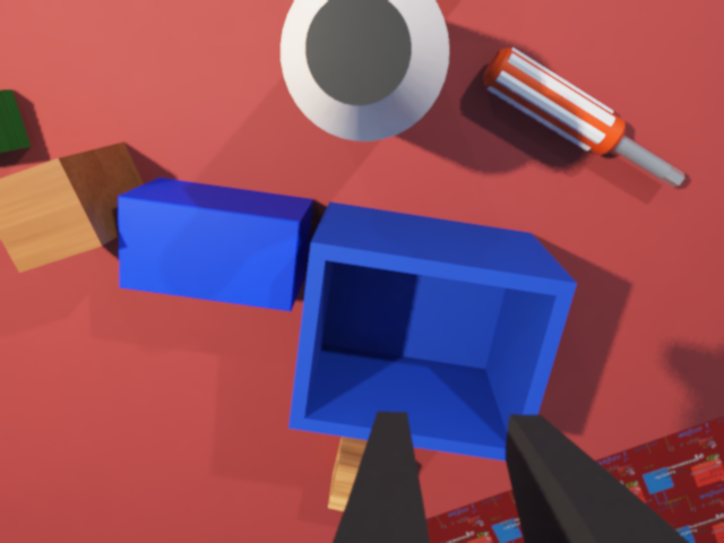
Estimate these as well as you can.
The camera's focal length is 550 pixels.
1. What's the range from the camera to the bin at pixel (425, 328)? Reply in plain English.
It's about 34.6 centimetres away.
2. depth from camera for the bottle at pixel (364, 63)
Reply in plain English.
The bottle at pixel (364, 63) sits about 15.6 centimetres away.
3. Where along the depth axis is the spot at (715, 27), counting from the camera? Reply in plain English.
Estimated at 28.5 centimetres.
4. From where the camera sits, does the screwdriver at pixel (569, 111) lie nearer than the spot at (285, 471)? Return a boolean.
True
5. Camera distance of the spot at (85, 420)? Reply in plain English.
The depth is 38.3 centimetres.
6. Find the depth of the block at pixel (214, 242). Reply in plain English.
Its depth is about 27.9 centimetres.
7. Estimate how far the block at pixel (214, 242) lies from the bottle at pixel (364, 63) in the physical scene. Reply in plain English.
~15.0 centimetres
